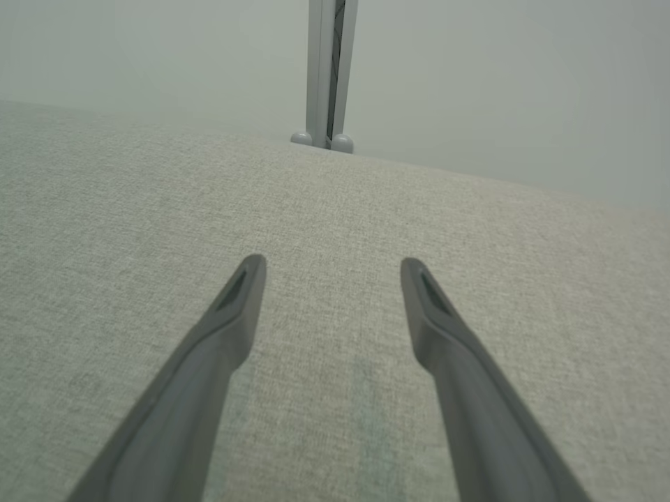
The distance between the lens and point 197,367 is 0.068 meters.
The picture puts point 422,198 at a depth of 0.248 meters.
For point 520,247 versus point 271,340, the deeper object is point 520,247.
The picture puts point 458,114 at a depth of 0.519 meters.
